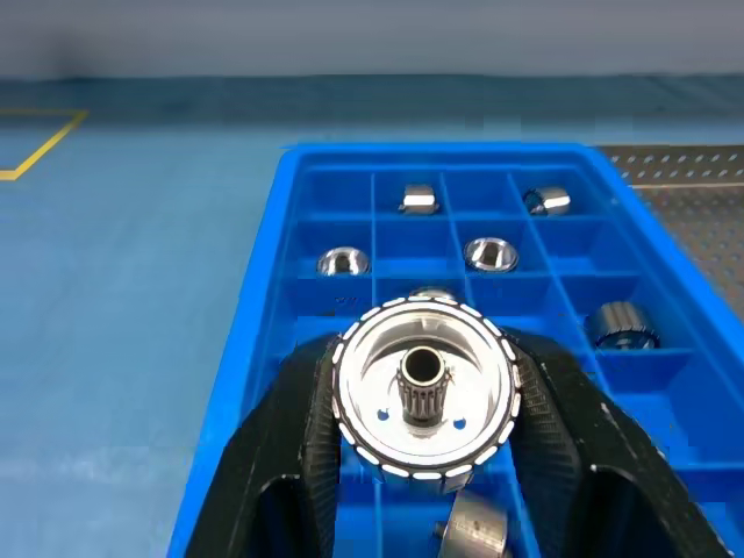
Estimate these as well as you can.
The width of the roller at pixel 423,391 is 3.3 cm.
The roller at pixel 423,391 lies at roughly 7.6 cm from the camera.
